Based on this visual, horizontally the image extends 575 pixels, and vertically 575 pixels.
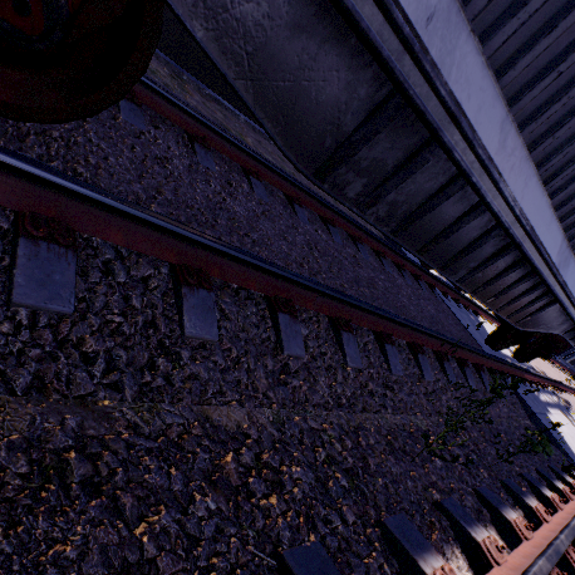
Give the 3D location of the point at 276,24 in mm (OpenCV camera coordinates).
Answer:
(-48, -986, 1547)

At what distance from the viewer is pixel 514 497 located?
360cm

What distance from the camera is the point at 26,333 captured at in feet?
4.40

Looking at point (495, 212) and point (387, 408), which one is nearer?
point (495, 212)

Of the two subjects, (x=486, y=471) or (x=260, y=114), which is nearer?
(x=260, y=114)

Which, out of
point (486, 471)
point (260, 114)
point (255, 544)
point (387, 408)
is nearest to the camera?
point (255, 544)

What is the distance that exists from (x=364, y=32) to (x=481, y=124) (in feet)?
3.47

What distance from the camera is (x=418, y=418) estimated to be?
3.62 meters

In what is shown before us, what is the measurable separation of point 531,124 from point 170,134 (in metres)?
2.74

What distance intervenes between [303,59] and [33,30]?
99 cm

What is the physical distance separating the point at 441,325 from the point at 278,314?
4.69 meters

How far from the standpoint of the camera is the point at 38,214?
1551 millimetres

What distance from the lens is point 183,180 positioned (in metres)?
3.10

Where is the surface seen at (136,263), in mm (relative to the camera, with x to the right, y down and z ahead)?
(-763, -120, 1950)

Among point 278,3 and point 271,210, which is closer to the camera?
point 278,3

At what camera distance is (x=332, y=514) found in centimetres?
183

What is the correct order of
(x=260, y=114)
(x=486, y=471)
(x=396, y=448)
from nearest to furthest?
(x=260, y=114)
(x=396, y=448)
(x=486, y=471)

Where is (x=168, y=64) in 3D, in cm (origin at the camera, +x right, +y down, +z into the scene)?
(-173, -321, 576)

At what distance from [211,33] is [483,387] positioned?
234 inches

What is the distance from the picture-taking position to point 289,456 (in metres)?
1.98

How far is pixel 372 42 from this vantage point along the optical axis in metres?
1.61

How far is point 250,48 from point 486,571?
290 cm

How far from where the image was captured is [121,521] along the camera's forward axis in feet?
3.78
